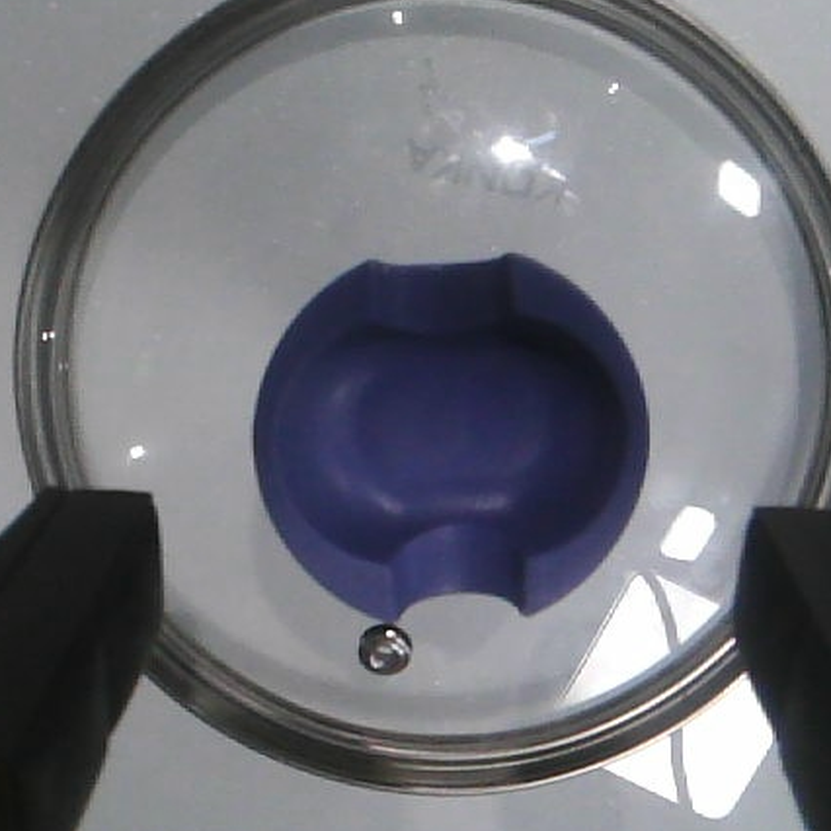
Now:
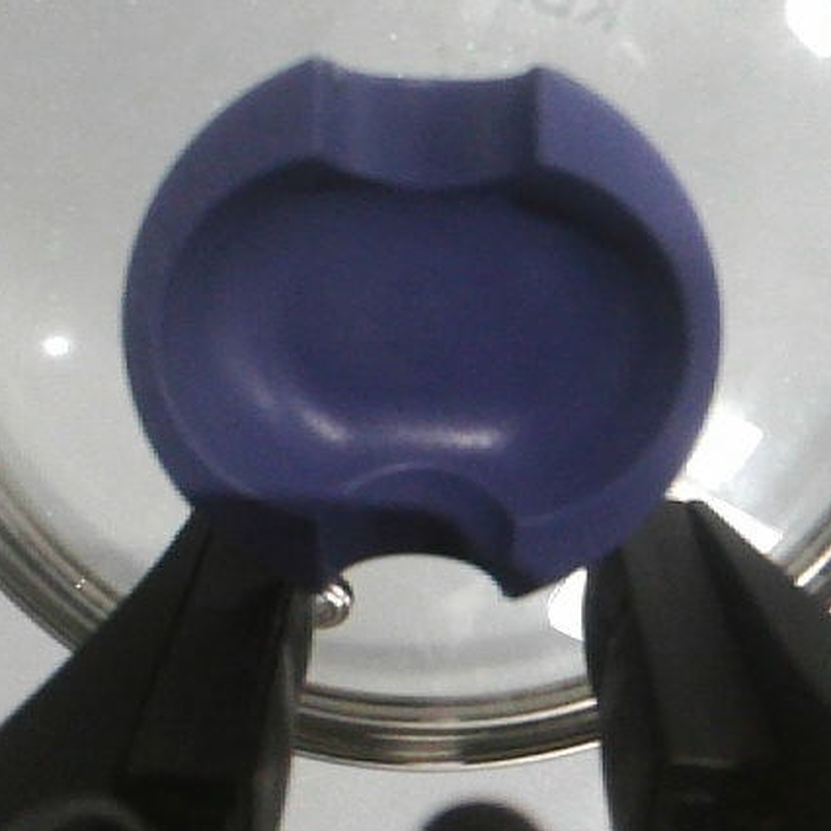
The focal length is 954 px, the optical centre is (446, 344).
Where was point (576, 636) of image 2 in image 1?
hidden
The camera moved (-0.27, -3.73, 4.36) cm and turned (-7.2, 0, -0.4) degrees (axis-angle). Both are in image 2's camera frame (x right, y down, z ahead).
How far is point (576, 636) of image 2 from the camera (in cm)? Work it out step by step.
Same point in image 1: hidden, so can't triangulate
Depth: about 16.9 cm
